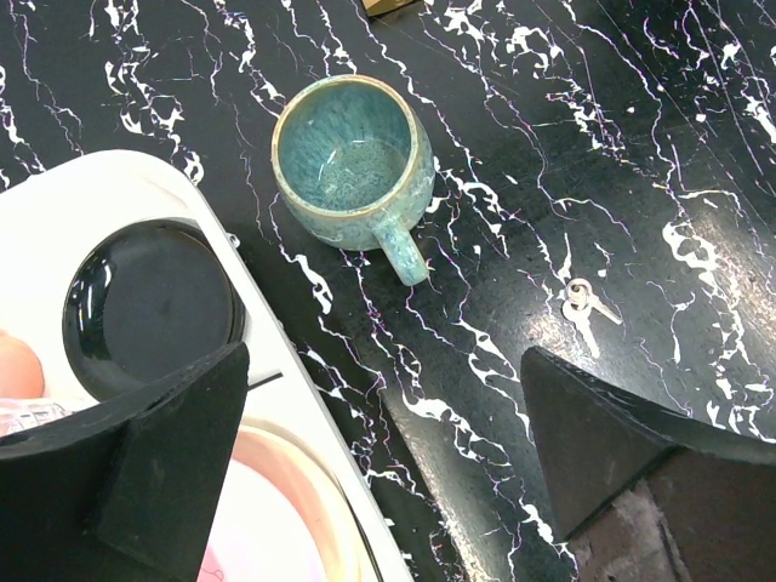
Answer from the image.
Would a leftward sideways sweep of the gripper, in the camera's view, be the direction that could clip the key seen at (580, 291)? no
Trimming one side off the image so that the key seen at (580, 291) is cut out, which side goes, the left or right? right
